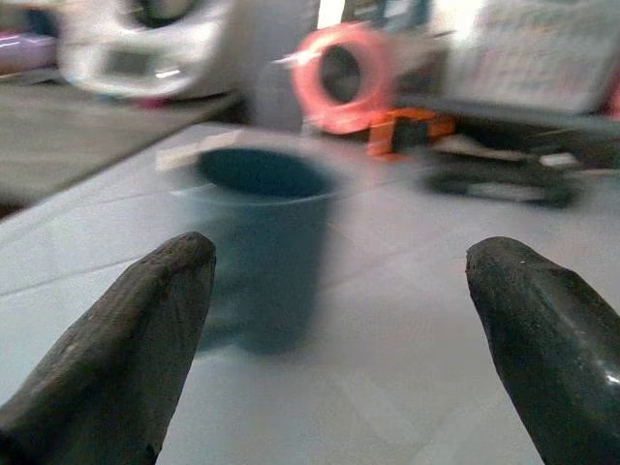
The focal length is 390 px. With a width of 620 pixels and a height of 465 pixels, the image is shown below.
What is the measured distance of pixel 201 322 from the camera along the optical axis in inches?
3.64

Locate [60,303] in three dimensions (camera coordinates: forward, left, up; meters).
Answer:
(0.226, 0.145, -0.045)

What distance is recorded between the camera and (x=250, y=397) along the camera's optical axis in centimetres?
18.0

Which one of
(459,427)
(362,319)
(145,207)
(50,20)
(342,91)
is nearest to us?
(459,427)

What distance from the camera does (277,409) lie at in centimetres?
17.6

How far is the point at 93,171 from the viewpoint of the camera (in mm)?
418

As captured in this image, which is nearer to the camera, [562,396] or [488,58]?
[562,396]

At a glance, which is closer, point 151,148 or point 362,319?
point 362,319

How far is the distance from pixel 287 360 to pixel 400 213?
0.759 feet

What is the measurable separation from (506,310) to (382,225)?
28.6cm

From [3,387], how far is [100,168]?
0.303 metres

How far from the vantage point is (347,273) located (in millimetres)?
285

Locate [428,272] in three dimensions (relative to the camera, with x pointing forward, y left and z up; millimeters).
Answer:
(300, -90, -36)

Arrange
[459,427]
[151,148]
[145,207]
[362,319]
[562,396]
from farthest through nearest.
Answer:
1. [151,148]
2. [145,207]
3. [362,319]
4. [459,427]
5. [562,396]

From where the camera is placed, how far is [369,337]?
22.6 cm

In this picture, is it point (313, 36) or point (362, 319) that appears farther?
point (313, 36)

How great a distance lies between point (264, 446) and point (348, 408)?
0.042 metres

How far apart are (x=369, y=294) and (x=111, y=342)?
0.725 feet

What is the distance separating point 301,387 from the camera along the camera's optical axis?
0.188 meters

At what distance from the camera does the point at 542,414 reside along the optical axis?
0.227 ft

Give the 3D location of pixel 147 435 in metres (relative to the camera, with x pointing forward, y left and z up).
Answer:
(0.067, 0.028, -0.036)

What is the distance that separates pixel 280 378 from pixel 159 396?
130 mm

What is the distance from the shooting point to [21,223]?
307mm
